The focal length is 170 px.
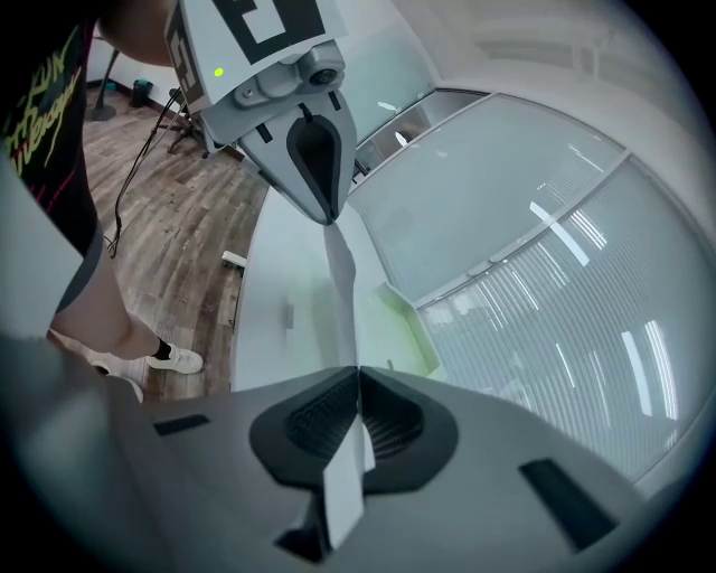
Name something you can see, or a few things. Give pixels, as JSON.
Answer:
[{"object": "paper", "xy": [339, 285]}]

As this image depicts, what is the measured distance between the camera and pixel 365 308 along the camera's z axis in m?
0.441

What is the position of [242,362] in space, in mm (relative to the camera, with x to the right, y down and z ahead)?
(-120, 79, 144)

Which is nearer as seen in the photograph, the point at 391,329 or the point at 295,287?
the point at 295,287

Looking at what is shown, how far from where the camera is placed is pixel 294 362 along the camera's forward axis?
20.1cm

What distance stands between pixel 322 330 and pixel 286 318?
7.0 centimetres

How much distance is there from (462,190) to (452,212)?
0.448 feet

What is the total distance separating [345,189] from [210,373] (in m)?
0.856

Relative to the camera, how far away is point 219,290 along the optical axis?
0.743 m

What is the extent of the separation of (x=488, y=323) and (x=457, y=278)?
19.7 centimetres

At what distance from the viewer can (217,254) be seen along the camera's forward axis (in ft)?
2.667

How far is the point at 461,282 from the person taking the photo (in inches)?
22.03

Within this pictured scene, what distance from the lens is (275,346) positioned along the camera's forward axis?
189 mm

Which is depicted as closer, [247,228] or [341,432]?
[341,432]

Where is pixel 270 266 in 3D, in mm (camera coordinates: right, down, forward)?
(-137, -28, 243)

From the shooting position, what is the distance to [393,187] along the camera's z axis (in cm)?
96.1

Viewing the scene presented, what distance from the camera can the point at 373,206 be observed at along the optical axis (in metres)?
1.002

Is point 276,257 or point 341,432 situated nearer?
point 341,432
